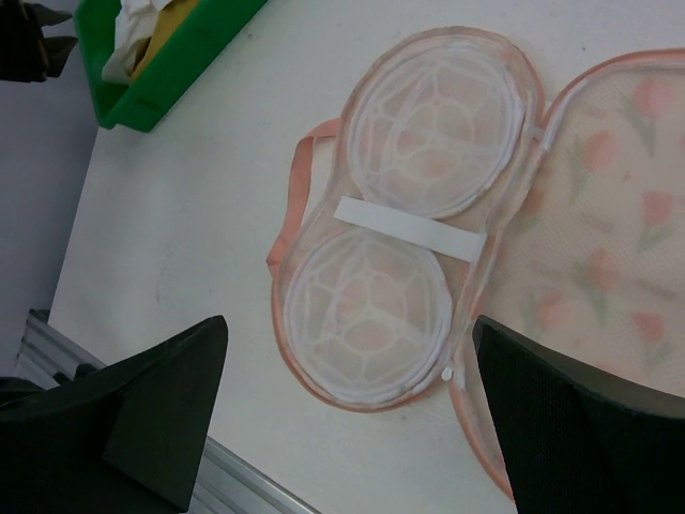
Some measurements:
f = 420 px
Operator: Is it the case that the spot at pixel x=223, y=176 lies farther from the camera than the spot at pixel x=573, y=403?
Robot: Yes.
Operator: what depth is the spot at pixel x=488, y=86 at
Robot: Approx. 333 mm.
Operator: Depth order question: does the spot at pixel x=550, y=53 come after the spot at pixel x=139, y=199 going away from the camera?
Robot: No.
Operator: What's the camera depth reading for the spot at pixel x=67, y=339?
Robot: Approx. 628 mm.
Operator: Any idea how far the spot at pixel x=223, y=176 is from the spot at pixel x=573, y=403?
Robot: Approx. 478 mm.
